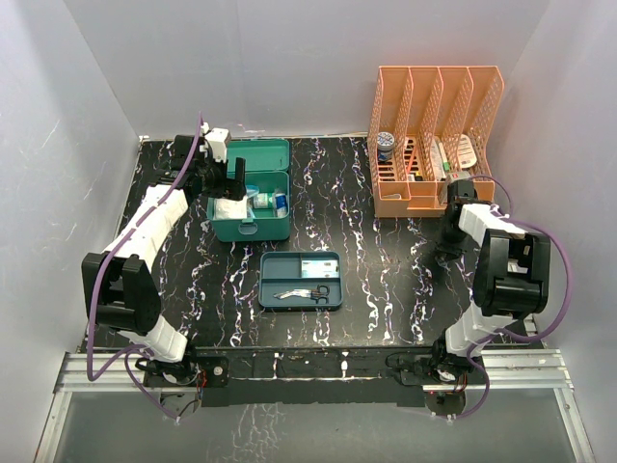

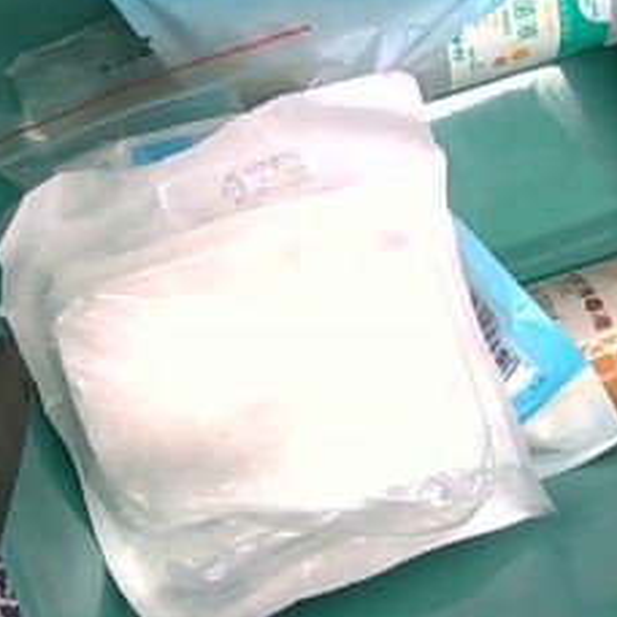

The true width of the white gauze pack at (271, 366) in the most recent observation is 3.4 inches.
